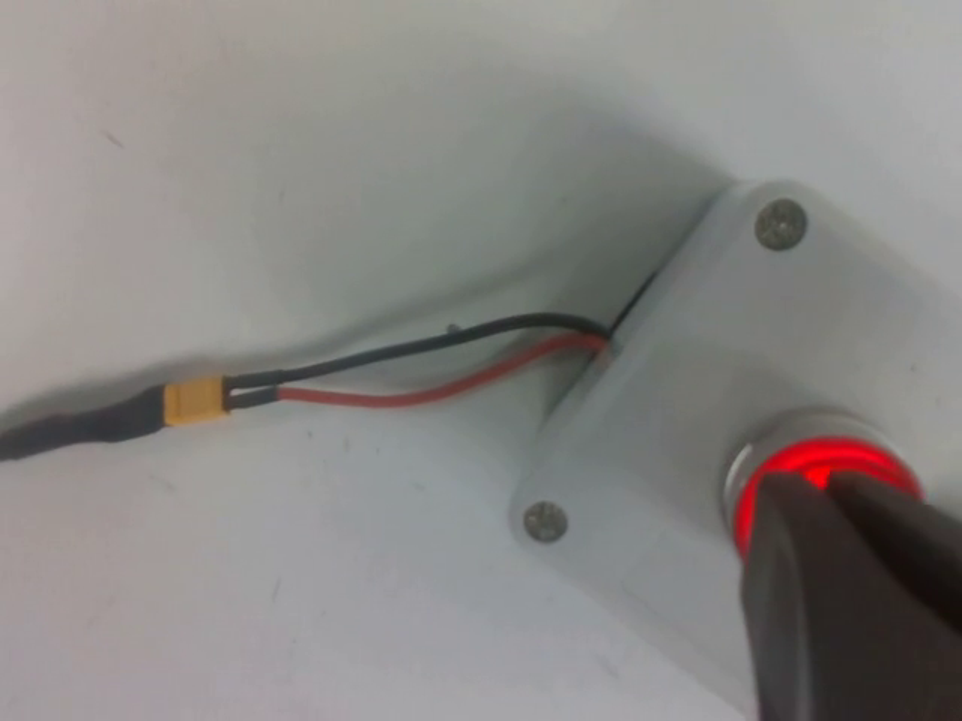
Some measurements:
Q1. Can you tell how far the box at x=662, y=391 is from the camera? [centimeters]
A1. Maybe 14.5 cm.

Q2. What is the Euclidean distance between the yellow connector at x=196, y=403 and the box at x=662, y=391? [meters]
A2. My estimate is 0.129 m.

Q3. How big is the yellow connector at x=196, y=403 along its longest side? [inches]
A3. It's 0.6 in long.

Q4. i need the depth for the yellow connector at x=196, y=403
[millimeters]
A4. Maybe 228 mm.

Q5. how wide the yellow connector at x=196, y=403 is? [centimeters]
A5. Around 1.1 cm, I'd say.

